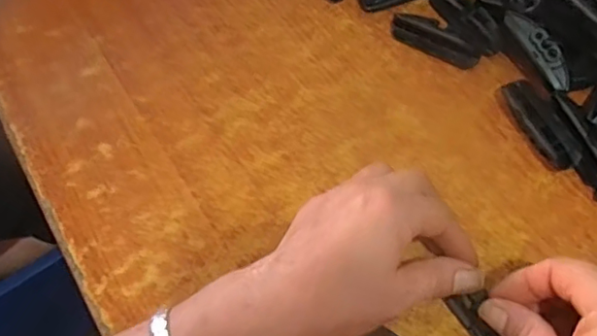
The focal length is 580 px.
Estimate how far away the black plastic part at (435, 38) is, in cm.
44.8
